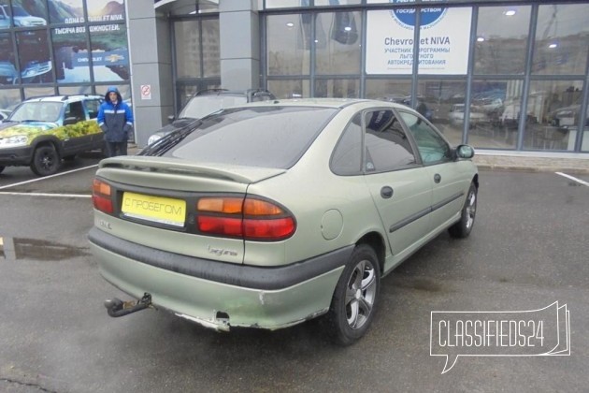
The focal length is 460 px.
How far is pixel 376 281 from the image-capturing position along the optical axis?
3.25 meters

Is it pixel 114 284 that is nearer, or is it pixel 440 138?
pixel 114 284

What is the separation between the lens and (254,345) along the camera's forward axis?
3072 millimetres

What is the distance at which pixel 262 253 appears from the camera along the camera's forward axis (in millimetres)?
2432

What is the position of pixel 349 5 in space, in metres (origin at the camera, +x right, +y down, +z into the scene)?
(1.53, -5.34, 12.74)

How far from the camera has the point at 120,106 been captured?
8.79 meters

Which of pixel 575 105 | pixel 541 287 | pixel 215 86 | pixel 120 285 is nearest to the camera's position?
pixel 120 285

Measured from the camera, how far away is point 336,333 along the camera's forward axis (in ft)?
9.53

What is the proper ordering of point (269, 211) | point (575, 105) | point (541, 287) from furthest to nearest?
point (575, 105) > point (541, 287) > point (269, 211)

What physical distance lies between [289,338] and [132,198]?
141cm

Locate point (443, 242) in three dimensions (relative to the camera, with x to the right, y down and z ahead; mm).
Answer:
(1687, 523, 5160)

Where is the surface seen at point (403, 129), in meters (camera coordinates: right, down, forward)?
(0.92, -0.56, 3.85)

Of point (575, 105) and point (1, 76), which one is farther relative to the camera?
point (1, 76)

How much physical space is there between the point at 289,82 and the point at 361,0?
9.93 ft

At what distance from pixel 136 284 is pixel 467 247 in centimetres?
361

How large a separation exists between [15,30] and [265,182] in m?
16.8

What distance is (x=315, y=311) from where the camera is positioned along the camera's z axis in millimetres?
2676

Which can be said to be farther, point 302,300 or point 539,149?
point 539,149

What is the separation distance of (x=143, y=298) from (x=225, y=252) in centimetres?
71

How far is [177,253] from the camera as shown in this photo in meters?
2.64

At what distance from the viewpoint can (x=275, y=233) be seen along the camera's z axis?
2.43m

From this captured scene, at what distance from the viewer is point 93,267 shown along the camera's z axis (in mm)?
4523

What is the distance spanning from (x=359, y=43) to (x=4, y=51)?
12.2 metres
